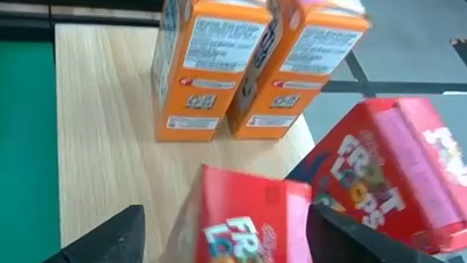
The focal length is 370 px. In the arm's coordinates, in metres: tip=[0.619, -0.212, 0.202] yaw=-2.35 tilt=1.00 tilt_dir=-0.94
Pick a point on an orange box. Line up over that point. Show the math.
Orange box: pixel (216, 16)
Going straight down, the gripper lands at: (219, 247)
Gap right in the picture ≈ -0.001 m
Gap up in the picture ≈ 0.112 m
Picture right, in the arm's axes = (cos(yaw), sin(yaw)) = (cos(-2.35), sin(-2.35)) = (-0.703, -0.711)
Picture up, in the arm's axes = (-sin(yaw), cos(yaw)) = (0.711, -0.703)
Move = gap right * picture right + gap up * picture up = -0.001 * (-0.703, -0.711) + 0.112 * (0.711, -0.703) = (0.080, -0.078) m
Goal = tip + move = (0.619, -0.212) + (0.080, -0.078) = (0.699, -0.290) m
Length of the move = sqrt(0.080^2 + (-0.078)^2) = 0.112 m
Already lined up (within 0.02 m)? 0.112 >= 0.02, so no
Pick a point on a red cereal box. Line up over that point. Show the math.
Red cereal box: pixel (386, 170)
Going straight down, the gripper lands at: (219, 247)
Gap right in the picture ≈ 0.077 m
Gap up in the picture ≈ 0.043 m
Picture right, in the arm's axes = (cos(yaw), sin(yaw)) = (cos(-2.35), sin(-2.35)) = (-0.703, -0.711)
Picture up, in the arm's axes = (-sin(yaw), cos(yaw)) = (0.711, -0.703)
Move = gap right * picture right + gap up * picture up = 0.077 * (-0.703, -0.711) + 0.043 * (0.711, -0.703) = (-0.024, -0.085) m
Goal = tip + move = (0.619, -0.212) + (-0.024, -0.085) = (0.595, -0.297) m
Length of the move = sqrt((-0.024)^2 + (-0.085)^2) = 0.088 m
Already lined up (within 0.02 m)? 0.088 >= 0.02, so no
